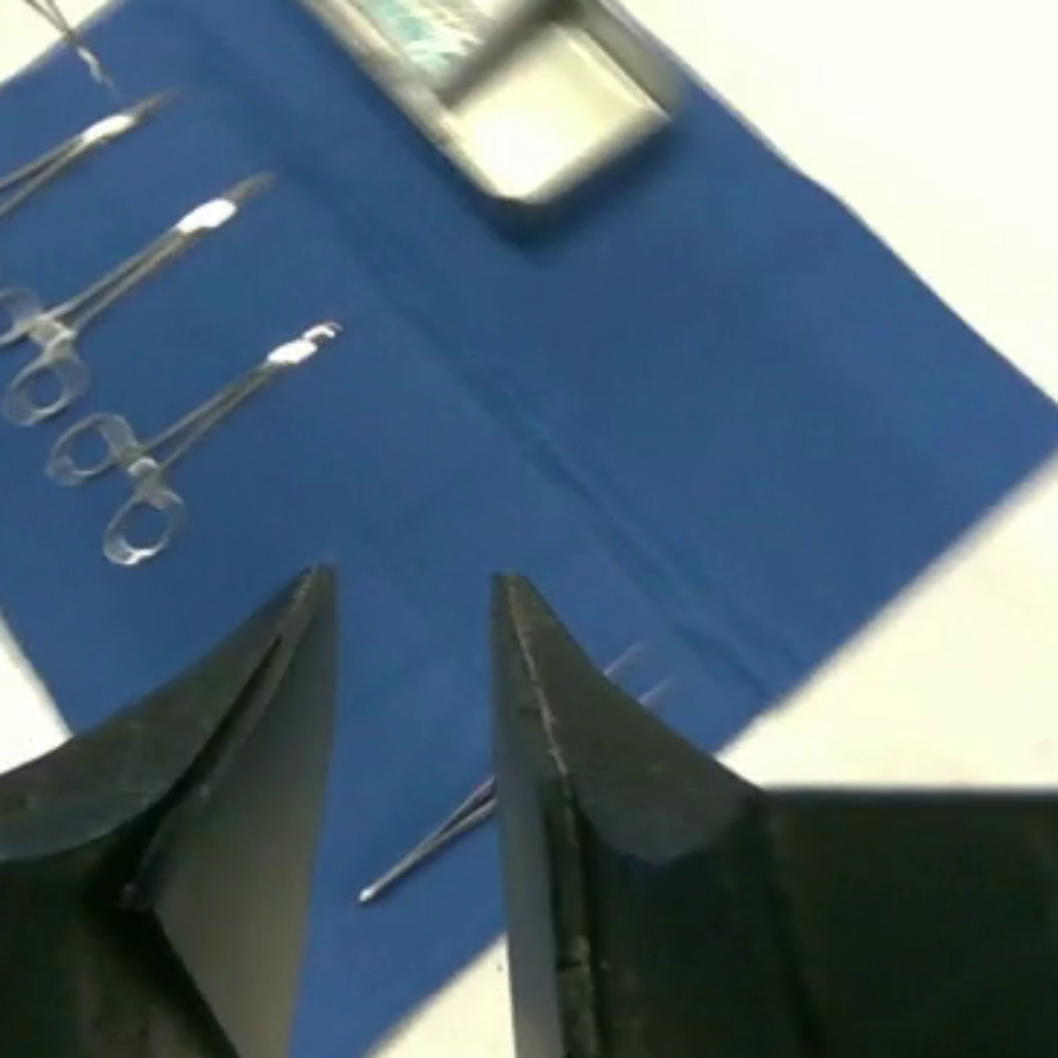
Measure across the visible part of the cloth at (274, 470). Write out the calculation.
Actual span: about 35.5 cm
Opposite edges: (37, 673), (713, 96)
Span in the image = sqrt((713 - 37)^2 + (673 - 96)^2) = 889 px
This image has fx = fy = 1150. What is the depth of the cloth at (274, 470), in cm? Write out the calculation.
Distance from the camera = focal length * actual span / span in the image = 1150 * 35.5 / 889 = 45.9 cm
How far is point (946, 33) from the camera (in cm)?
47.5
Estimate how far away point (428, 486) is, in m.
0.434
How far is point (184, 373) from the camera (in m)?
0.462
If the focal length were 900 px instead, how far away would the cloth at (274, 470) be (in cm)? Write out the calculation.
Distance from the camera = focal length * actual span / span in the image = 900 * 35.5 / 889 = 35.9 cm
